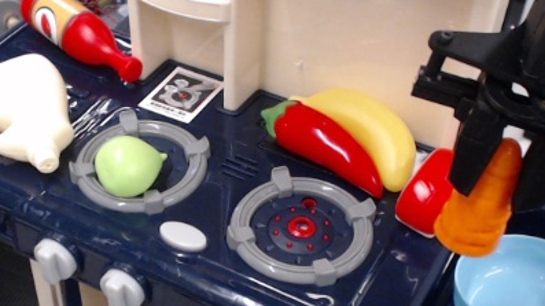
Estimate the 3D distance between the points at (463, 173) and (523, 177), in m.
0.04
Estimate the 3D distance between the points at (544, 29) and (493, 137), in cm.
5.0
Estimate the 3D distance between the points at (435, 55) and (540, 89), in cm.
4.3
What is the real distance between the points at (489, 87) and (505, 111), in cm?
1.2
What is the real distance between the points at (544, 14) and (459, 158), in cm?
6.8
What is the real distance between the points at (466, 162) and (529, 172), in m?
0.04
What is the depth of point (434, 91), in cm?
34.7
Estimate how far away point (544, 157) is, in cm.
35.6
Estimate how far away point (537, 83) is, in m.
0.32
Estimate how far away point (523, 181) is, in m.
0.38
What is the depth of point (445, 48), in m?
0.33
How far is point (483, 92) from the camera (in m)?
0.34
